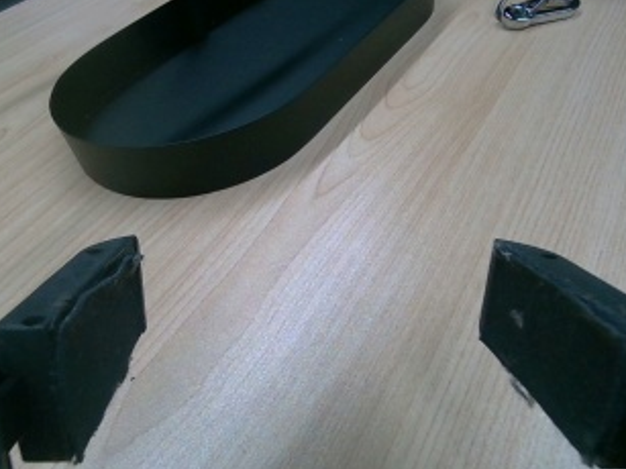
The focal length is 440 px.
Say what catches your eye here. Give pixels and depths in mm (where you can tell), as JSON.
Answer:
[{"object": "tray", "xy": [174, 160], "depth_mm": 193}, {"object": "clip", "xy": [537, 7]}]

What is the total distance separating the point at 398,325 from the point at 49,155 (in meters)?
0.217

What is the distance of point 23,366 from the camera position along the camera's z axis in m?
0.058

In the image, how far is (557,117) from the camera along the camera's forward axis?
223mm

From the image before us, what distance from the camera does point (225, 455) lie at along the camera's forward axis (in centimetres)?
12.7

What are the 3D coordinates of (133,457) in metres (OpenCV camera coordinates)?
(-0.054, 0.067, 0.127)

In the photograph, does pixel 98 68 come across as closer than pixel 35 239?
No

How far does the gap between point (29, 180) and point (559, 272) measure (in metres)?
0.250

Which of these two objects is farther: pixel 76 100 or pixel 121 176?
pixel 76 100

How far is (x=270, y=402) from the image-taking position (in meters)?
0.137

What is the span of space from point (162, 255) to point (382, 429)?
11.0 cm

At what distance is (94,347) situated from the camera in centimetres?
6.9

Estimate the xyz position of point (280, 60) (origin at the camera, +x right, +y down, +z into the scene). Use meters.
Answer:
(-0.022, -0.115, 0.290)

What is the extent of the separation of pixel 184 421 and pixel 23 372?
8.5cm

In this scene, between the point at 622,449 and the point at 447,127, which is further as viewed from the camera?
the point at 447,127

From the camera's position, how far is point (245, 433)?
131 millimetres

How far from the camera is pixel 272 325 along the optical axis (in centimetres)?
15.6

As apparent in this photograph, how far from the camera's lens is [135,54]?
0.284 meters
